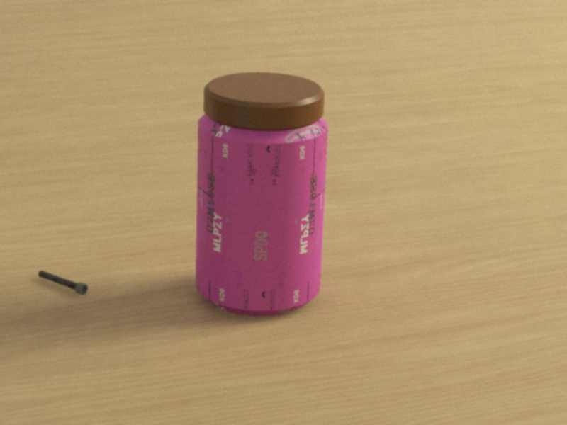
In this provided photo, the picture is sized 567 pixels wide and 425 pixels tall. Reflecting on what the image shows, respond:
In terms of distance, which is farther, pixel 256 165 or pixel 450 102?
pixel 450 102

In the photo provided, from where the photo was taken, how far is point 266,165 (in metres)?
0.74

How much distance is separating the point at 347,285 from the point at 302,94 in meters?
0.13

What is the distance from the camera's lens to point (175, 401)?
2.248 ft

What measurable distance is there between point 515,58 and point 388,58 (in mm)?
117

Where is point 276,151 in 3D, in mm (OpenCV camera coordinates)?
(-3, -31, 741)

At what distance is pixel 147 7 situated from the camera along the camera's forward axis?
1.47 meters

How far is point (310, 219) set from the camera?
766mm

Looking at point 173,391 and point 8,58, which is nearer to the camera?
point 173,391

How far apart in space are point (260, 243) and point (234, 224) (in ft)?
0.05

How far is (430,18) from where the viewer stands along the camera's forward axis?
4.812ft

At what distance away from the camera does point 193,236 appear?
34.77 inches

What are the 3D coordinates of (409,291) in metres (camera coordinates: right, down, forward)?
(0.070, 0.044, 0.817)

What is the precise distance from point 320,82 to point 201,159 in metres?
0.47

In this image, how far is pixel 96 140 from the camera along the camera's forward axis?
1.05 metres

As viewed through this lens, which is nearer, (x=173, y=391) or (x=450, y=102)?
(x=173, y=391)

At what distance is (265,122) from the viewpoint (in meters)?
0.74
